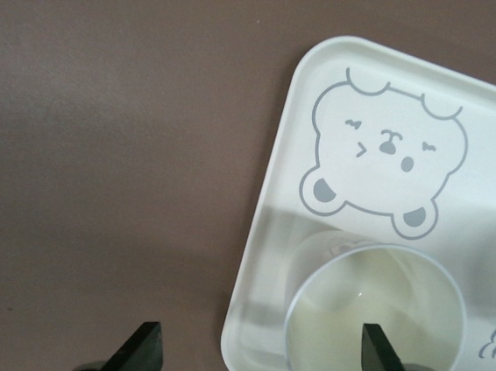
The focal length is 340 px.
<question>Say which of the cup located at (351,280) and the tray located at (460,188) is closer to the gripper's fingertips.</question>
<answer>The cup</answer>
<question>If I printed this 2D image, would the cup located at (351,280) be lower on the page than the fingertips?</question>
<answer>No</answer>
